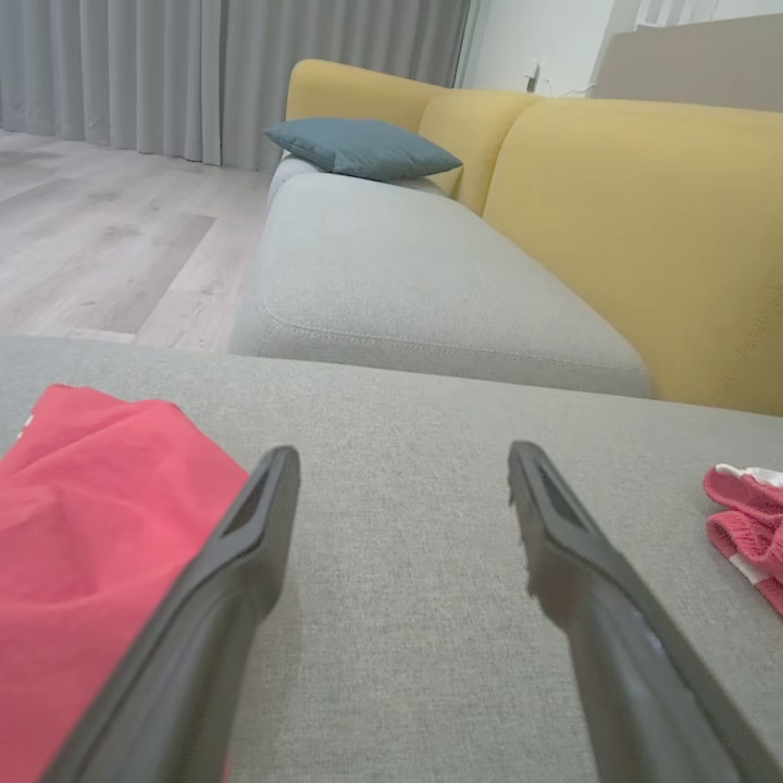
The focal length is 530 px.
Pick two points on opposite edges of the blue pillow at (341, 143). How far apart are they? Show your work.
Physical size ≈ 64.1 cm
Edge pixels: (266, 130), (459, 165)
Apparent size = √((459 − 266)² + (165 − 130)²) = 196 px
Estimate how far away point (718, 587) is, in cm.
28.4
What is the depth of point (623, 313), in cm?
86.5
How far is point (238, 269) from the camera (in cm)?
171.6
